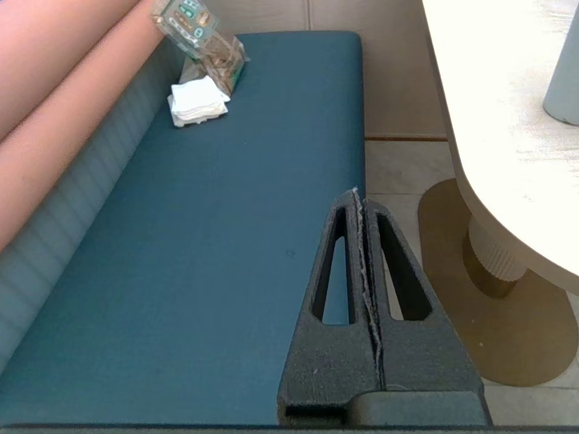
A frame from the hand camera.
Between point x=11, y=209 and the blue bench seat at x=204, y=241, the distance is 28.2 centimeters.
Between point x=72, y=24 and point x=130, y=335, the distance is 52.6 centimeters.
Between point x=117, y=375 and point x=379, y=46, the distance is 127.6 centimeters.
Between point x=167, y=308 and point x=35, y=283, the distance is 21.2 centimeters.
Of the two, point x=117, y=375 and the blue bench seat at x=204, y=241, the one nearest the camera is point x=117, y=375.
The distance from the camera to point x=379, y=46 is 136.1 centimeters.
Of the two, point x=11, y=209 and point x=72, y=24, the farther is point x=72, y=24.
